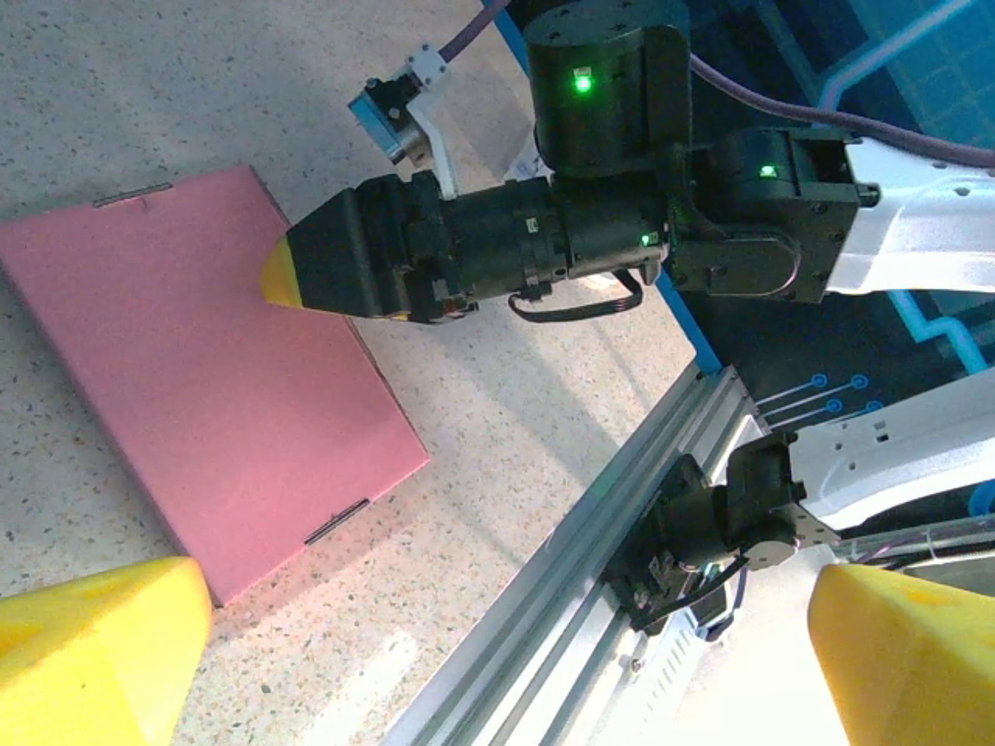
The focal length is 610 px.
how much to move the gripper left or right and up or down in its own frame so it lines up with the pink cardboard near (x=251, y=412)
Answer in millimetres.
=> 132 millimetres to the left and 87 millimetres down
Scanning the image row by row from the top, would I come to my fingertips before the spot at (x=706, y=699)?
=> yes
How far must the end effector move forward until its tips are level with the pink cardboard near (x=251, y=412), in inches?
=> ~7.8 inches
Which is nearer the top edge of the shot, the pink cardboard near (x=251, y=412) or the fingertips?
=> the pink cardboard near (x=251, y=412)
